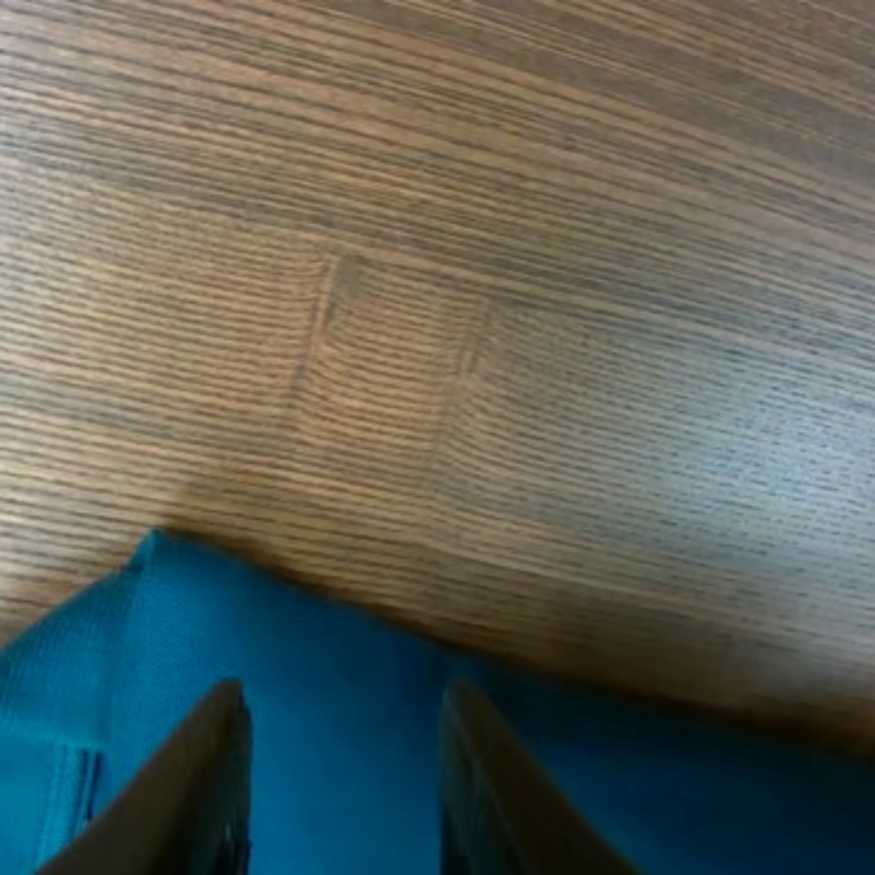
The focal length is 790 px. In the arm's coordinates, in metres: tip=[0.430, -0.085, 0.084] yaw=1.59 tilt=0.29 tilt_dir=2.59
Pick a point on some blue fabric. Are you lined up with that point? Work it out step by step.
Blue fabric: at (715, 800)
Going straight down, the gripper lands at: (283, 497)
Error right in the picture ≈ 0.108 m
Error up in the picture ≈ -0.077 m
Picture right, in the arm's axes = (cos(yaw), sin(yaw)) = (cos(1.59), sin(1.59)) = (-0.019, 1.000)
Picture up, in the arm's axes = (-sin(yaw), cos(yaw)) = (-1.000, -0.019)
Move = error right × picture right + error up × picture up = 0.108 × (-0.019, 1.000) + (-0.077) × (-1.000, -0.019) = (0.075, 0.109) m
Goal = tip + move = (0.430, -0.085) + (0.075, 0.109) = (0.505, 0.024) m
Length of the move = √(0.075² + 0.109²) = 0.132 m
Lined up (within 0.02 m)? 0.132 ≥ 0.02, so no
